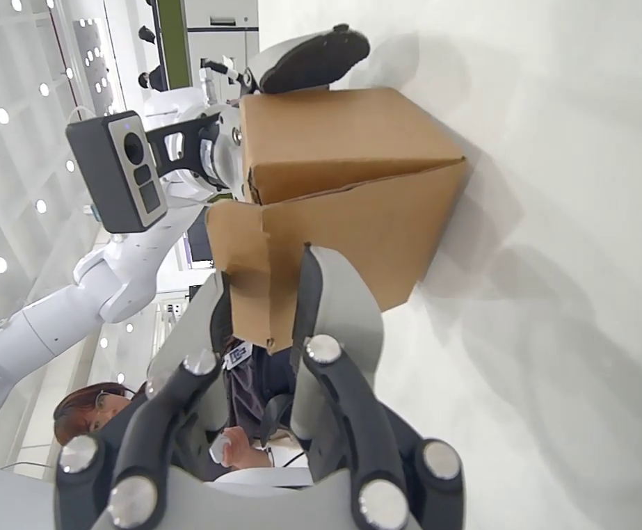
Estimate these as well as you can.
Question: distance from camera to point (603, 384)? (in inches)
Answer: 3.9 inches

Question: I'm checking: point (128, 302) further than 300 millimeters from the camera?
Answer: yes

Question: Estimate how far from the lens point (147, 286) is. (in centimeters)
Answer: 47.0 centimeters

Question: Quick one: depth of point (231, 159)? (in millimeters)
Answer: 254 millimeters

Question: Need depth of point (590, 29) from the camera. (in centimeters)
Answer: 8.9 centimeters

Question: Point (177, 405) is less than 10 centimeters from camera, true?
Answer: yes

